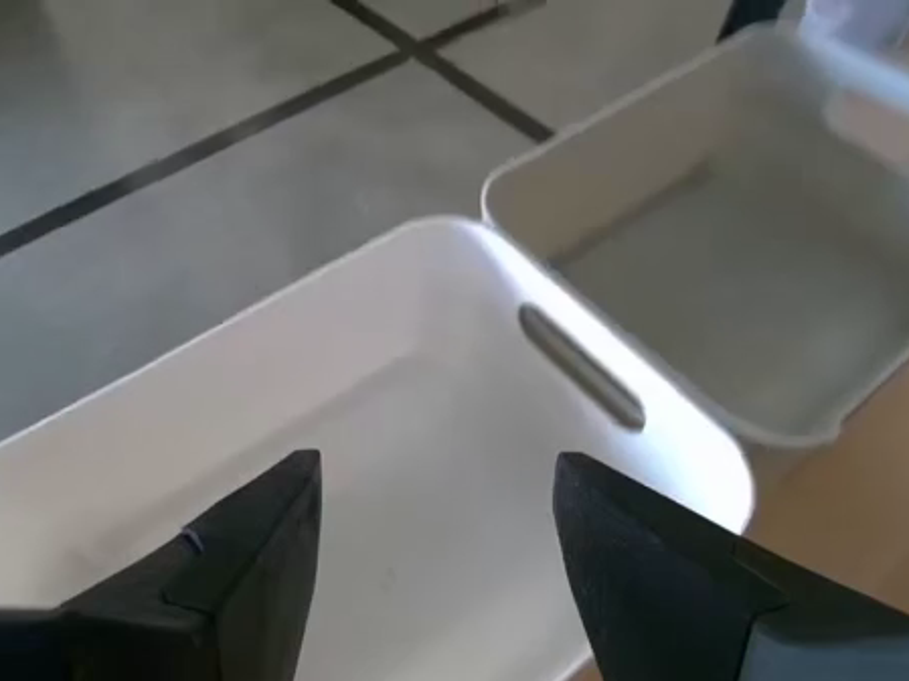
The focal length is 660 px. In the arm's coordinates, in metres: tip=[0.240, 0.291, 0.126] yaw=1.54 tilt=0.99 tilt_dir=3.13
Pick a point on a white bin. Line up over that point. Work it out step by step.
White bin: pixel (778, 250)
Spot straight below the gripper: (434, 670)
Gap right in the picture ≈ 0.175 m
Gap up in the picture ≈ 0.185 m
Picture right, in the arm's axes = (cos(yaw), sin(yaw)) = (cos(1.54), sin(1.54)) = (0.031, 1.000)
Picture up, in the arm's axes = (-sin(yaw), cos(yaw)) = (-1.000, 0.031)
Move = gap right * picture right + gap up * picture up = 0.175 * (0.031, 1.000) + 0.185 * (-1.000, 0.031) = (-0.180, 0.181) m
Target = tip + move = (0.240, 0.291) + (-0.180, 0.181) = (0.060, 0.472) m
Distance to move = sqrt((-0.180)^2 + 0.181^2) = 0.255 m
Lined up already (within 0.02 m)? 0.255 >= 0.02, so no
